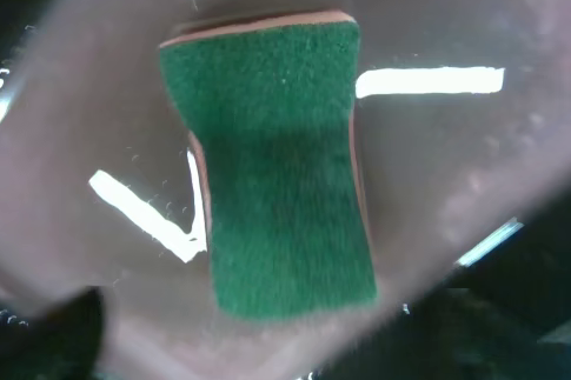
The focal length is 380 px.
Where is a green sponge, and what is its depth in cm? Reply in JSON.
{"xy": [276, 171], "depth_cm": 11.1}
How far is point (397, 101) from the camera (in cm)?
13.0
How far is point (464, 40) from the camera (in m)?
0.12
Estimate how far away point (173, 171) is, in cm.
14.2
